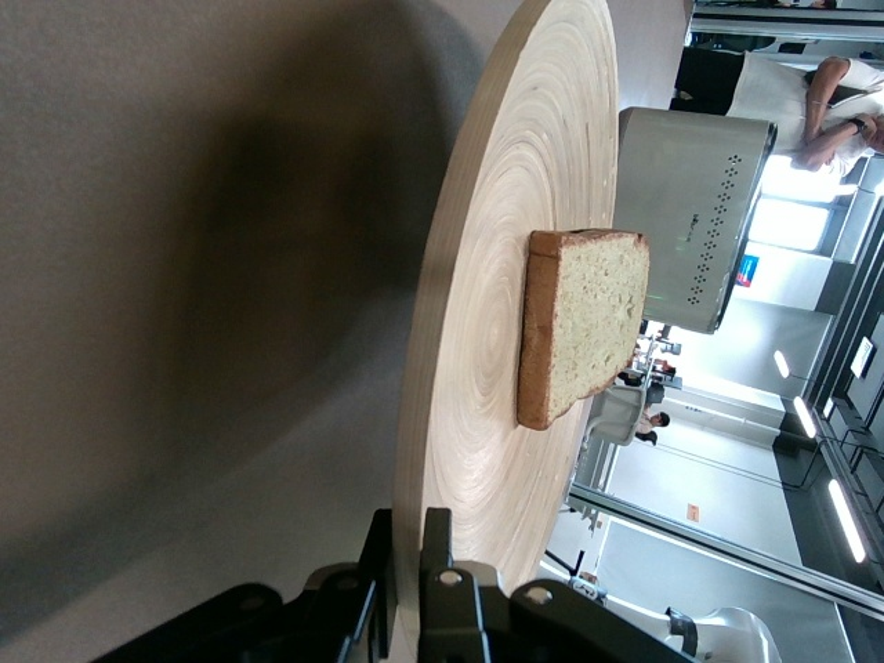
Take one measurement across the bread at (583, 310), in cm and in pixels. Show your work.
True size ~ 8.9 cm
Opposite edges: (575, 402), (591, 230)
Size in the image = sqrt((591 - 575)**2 + (402 - 230)**2) = 173 px
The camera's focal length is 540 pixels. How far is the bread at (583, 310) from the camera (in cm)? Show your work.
Distance = focal length * true size / size in the image = 540 * 8.9 / 173 = 27.8 cm
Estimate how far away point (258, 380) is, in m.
0.188
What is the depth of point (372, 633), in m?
0.119
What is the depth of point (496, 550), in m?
0.262
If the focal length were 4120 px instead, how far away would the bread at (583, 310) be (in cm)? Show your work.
Distance = focal length * true size / size in the image = 4120 * 8.9 / 173 = 212.0 cm
